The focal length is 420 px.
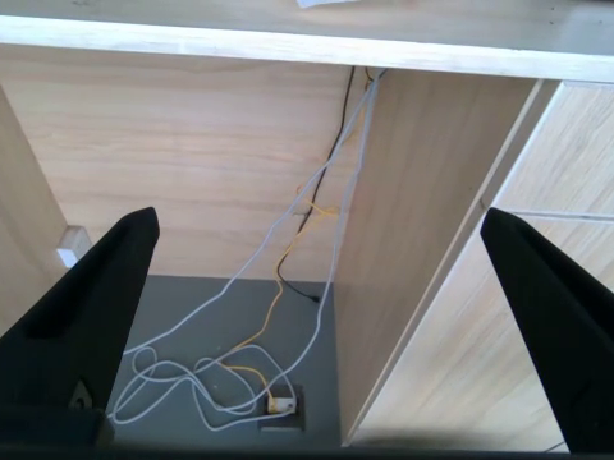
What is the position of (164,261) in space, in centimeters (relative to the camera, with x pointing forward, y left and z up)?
(126.5, 42.3, -9.3)

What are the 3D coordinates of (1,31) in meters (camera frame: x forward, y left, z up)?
(0.253, 0.182, 0.119)

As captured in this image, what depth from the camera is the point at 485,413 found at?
2.520 ft

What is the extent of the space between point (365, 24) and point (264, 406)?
1.001 meters

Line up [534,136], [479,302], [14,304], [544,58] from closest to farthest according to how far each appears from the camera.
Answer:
[544,58] < [534,136] < [479,302] < [14,304]

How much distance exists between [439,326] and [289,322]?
2.403 feet

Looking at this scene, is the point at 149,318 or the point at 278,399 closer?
the point at 278,399

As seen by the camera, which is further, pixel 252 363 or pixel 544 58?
pixel 252 363

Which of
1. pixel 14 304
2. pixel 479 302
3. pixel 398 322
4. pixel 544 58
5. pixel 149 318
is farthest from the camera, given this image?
pixel 149 318

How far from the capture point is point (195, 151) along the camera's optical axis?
96.6 centimetres

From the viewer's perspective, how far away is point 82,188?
3.468 feet

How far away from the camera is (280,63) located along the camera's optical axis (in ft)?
2.672

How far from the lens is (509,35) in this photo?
27.9 cm

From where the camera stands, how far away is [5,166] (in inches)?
34.65

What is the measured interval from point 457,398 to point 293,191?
57.1 cm

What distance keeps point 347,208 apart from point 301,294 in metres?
0.345

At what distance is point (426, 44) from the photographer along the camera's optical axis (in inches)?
10.35

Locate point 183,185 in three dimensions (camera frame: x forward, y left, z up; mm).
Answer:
(1043, 301, 108)

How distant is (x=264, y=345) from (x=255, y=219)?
0.353m

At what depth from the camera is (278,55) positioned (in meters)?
0.263

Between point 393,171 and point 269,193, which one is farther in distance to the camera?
point 269,193

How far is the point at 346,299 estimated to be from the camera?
1070 millimetres

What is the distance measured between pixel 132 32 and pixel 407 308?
0.481 m
